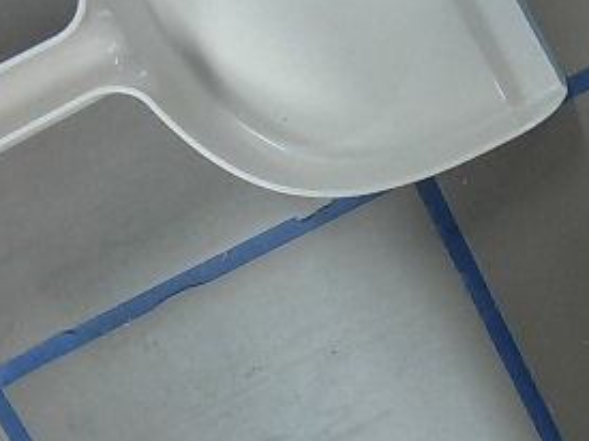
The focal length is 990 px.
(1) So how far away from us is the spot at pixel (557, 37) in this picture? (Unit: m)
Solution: 0.478
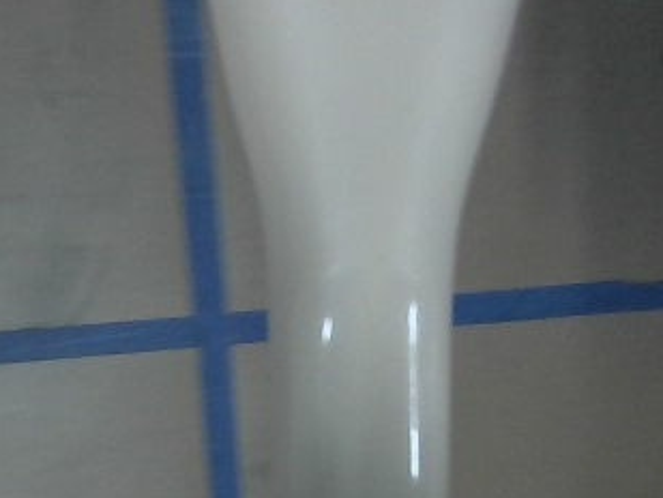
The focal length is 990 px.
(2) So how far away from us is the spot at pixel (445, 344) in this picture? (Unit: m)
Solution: 0.128
